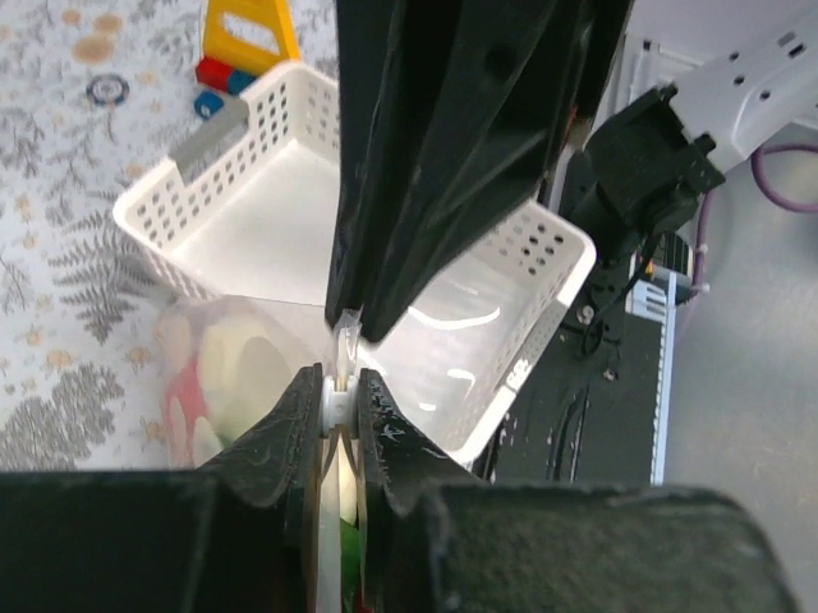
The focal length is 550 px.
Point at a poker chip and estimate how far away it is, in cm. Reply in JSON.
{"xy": [109, 88], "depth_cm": 53.2}
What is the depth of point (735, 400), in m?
0.45
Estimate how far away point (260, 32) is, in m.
0.50
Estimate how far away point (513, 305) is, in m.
0.47
